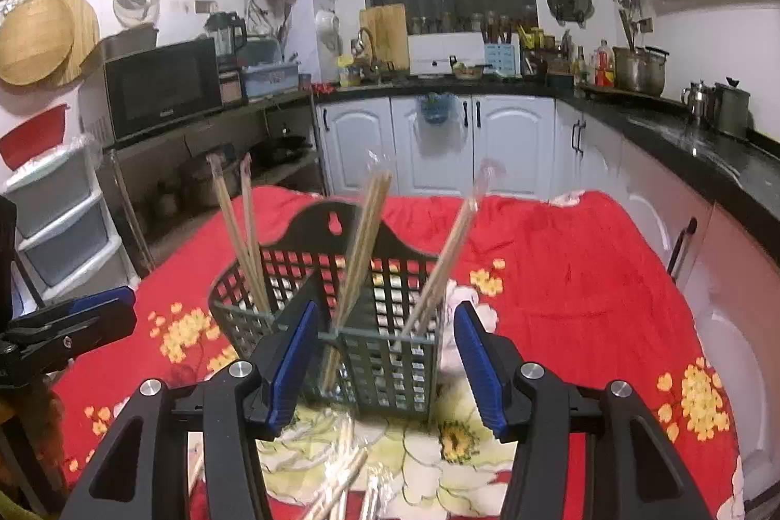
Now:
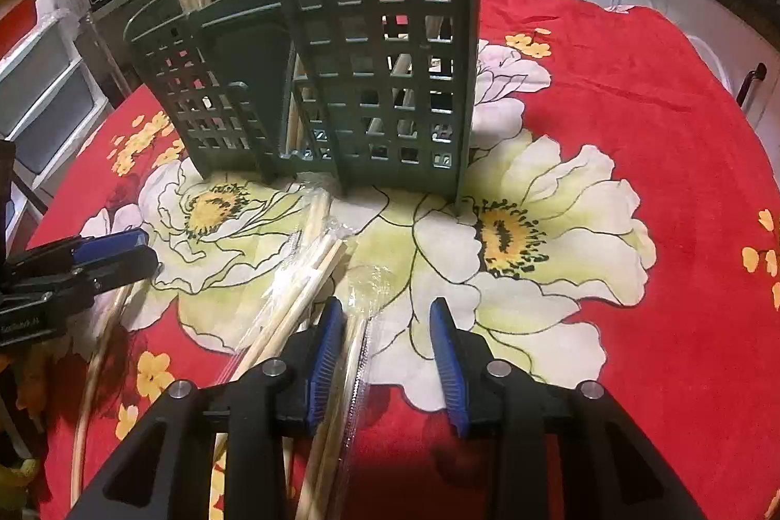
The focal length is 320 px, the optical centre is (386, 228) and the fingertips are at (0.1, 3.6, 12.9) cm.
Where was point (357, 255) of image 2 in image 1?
[372, 455]
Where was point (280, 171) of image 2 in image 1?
[317, 399]
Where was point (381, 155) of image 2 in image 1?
[384, 398]
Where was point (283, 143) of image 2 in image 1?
[321, 385]
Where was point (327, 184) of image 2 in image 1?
[351, 412]
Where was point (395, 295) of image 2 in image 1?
[394, 474]
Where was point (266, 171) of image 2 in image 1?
[308, 398]
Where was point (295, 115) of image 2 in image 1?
[330, 370]
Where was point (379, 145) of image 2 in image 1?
[383, 390]
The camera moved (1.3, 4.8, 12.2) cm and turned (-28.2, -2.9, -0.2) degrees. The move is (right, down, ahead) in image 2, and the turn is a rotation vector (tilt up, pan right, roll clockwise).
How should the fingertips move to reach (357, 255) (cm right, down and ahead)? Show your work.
Match in image 1: (372, 455)
Lens distortion: too large to triangulate
Depth ≈ 13.6 cm
Right of the camera = (x - centre x) · depth / focal length = (357 - 386) · 13.6 / 320 = -1.2 cm
Down from the camera = (y - centre y) · depth / focal length = (255 - 228) · 13.6 / 320 = 1.1 cm
From the fingertips = (right, down, depth) - fingertips = (-1.2, 1.1, 13.6) - (0.1, 3.6, 12.9) = (-1.3, -2.5, 0.7) cm
Is that point where the fingertips would close? no
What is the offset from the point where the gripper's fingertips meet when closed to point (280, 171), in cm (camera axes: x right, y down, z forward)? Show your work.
Match in image 1: (317, 399)
Lens distortion: too large to triangulate
Depth ≈ 17.0 cm
Right of the camera ≈ -6.0 cm
Down from the camera ≈ -3.2 cm
From the fingertips = (right, down, depth) - fingertips = (-6.0, -3.2, 17.0) - (0.1, 3.6, 12.9) = (-6.1, -6.8, 4.1) cm
Is that point where the fingertips would close? no
